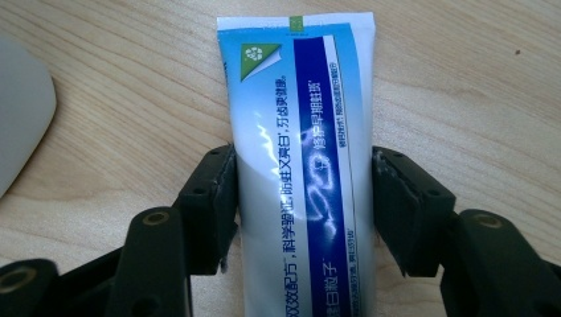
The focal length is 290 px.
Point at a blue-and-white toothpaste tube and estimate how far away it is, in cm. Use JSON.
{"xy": [297, 57], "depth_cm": 9.8}
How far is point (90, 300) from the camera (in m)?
0.060
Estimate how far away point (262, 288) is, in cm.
8.4
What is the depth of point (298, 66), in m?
0.096
